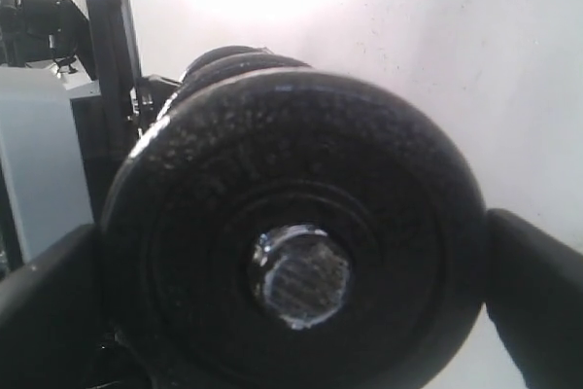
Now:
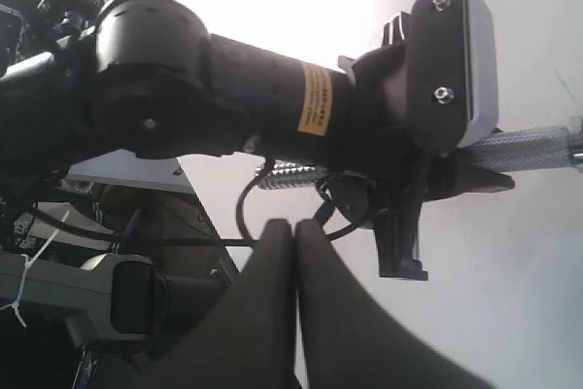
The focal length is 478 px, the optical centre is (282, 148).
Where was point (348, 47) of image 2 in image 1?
out of view
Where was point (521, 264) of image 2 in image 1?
hidden
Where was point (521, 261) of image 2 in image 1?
hidden
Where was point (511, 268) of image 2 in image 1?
hidden
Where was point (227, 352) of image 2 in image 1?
on the gripper
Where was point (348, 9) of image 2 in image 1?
out of view
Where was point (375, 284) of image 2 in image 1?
hidden
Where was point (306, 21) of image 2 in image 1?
out of view
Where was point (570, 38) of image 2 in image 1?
out of view
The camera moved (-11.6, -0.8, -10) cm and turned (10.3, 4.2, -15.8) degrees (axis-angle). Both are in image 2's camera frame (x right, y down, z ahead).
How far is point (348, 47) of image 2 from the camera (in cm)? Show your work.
Same point in image 1: out of view, so can't triangulate
Depth by eye ≈ 57.0 cm
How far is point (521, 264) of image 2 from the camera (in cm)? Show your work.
Same point in image 1: hidden, so can't triangulate
Depth by eye ≈ 34.0 cm
